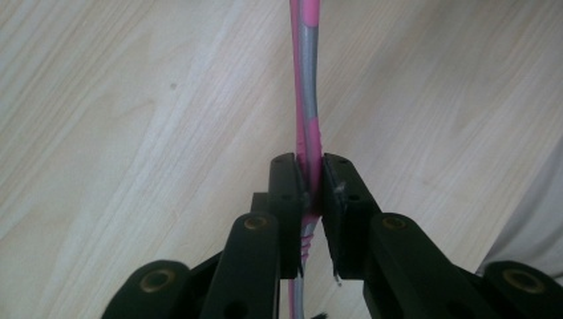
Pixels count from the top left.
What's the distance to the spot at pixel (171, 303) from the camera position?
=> about 50 millimeters
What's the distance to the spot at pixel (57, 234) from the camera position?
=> about 161 millimeters
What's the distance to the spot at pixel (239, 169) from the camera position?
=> about 173 millimeters
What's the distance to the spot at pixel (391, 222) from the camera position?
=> about 71 millimeters
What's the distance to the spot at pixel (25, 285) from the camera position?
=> about 161 millimeters
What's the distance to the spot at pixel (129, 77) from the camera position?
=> about 160 millimeters
